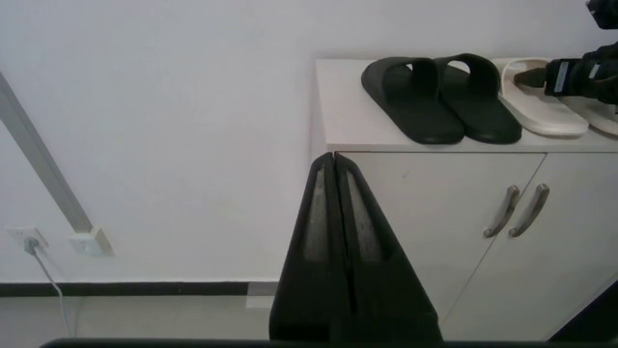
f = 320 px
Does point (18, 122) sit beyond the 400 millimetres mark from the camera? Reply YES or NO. YES
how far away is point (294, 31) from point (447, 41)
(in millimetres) approx. 262 millimetres
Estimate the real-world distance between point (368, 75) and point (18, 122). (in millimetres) approx. 631 millimetres
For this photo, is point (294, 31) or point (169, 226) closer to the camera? point (294, 31)
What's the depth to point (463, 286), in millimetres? approx. 508 millimetres
